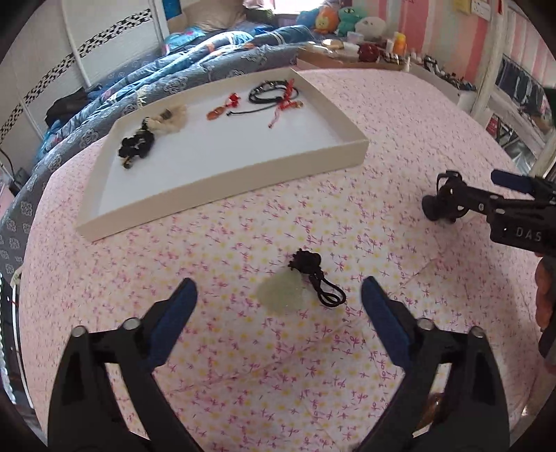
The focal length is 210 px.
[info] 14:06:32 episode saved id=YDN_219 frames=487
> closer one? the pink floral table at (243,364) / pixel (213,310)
the pink floral table at (243,364)
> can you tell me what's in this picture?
a gripper with two black jaws is over a pink floral surface, where there's a white tray with a few small items in it, a dark hair tie-like thing lying on the surface, and another gripper holding something black on the right.
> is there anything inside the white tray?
yes, there are a few small items in it.
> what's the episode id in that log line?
the episode id is YDN_219.
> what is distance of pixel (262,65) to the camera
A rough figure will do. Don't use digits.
five hundred eighty-nine millimetres
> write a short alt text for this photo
robot grippers over a pink floral surface with a white tray and small dark accessories.
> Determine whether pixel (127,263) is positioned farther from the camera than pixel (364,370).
yes
